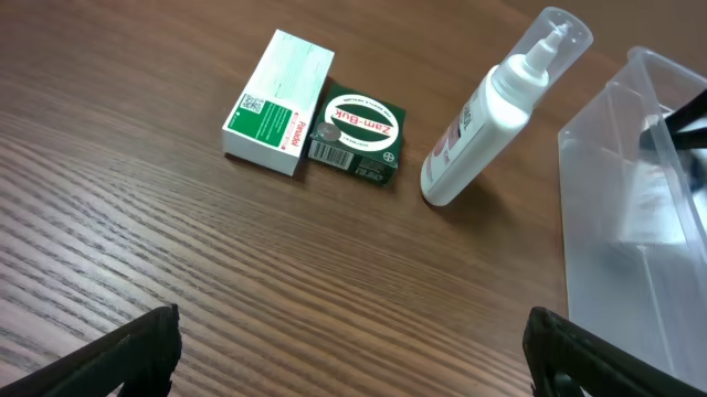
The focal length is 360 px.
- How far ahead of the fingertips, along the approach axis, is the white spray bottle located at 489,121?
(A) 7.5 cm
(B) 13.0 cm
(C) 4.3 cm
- B
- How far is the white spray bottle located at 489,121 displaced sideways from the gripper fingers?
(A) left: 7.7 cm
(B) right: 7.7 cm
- B
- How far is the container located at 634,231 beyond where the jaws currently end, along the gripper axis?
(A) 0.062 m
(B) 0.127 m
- B
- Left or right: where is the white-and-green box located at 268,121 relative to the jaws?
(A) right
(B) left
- B
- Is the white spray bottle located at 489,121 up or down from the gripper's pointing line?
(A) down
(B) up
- B
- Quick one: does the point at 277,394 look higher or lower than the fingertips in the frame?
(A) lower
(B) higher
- A
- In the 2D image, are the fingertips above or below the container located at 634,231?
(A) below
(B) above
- A
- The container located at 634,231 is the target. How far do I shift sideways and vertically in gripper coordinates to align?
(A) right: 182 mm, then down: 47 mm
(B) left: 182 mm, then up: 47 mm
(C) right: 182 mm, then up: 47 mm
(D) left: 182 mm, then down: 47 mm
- A
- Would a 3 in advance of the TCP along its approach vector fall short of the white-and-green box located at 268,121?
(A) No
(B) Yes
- B
